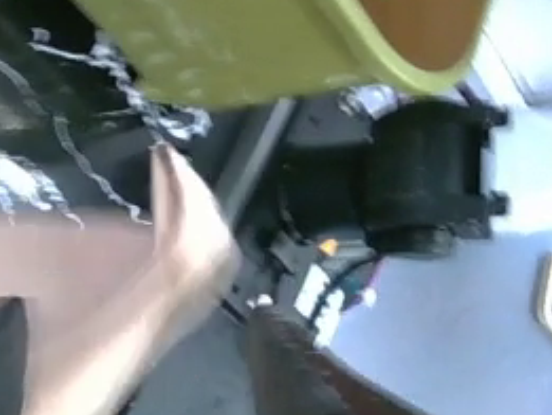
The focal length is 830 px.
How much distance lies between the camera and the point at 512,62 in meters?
0.826

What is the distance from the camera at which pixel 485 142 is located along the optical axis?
46.2 cm

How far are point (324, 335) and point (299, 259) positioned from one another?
0.061 meters

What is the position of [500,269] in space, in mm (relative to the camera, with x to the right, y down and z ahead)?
(198, 56, 780)

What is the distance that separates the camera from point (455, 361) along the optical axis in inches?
28.08

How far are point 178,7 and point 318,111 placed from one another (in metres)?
0.217

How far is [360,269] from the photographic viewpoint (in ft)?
2.029

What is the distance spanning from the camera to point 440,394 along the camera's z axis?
69.3cm

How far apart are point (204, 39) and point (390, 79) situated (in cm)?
9.3

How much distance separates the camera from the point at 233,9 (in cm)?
37.2

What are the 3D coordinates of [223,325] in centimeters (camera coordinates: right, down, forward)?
(-3.4, 7.3, 51.3)

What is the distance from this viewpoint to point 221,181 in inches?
20.70

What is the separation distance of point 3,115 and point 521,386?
0.570 metres

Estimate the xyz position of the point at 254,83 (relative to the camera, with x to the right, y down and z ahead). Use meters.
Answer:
(-0.012, -0.062, 0.418)

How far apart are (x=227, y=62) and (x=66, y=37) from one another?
0.098 m

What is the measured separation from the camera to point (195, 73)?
43.2 centimetres

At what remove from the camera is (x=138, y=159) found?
475 mm
